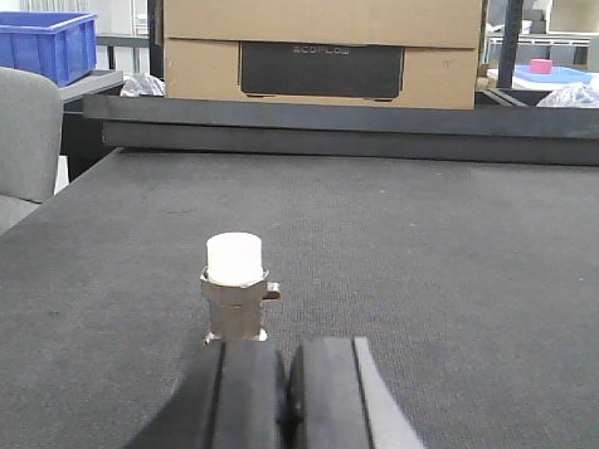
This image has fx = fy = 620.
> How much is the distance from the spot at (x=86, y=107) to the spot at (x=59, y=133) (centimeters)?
Around 20.6 centimeters.
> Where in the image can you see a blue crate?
(x=13, y=42)
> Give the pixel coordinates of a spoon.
Not found.
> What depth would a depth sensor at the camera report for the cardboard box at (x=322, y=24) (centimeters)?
Around 85.8 centimeters.
